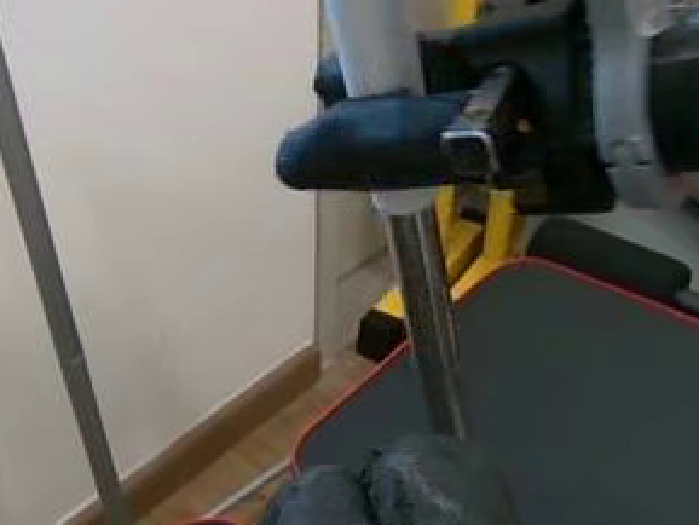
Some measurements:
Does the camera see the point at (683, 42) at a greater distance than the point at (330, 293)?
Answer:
no
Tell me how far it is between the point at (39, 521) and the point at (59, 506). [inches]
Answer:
roughly 1.0 inches
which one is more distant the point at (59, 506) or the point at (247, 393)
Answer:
the point at (247, 393)
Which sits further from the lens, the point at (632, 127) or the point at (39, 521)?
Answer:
the point at (39, 521)
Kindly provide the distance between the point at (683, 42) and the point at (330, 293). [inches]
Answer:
roughly 42.3 inches
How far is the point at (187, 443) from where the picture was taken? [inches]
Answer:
roughly 45.4 inches
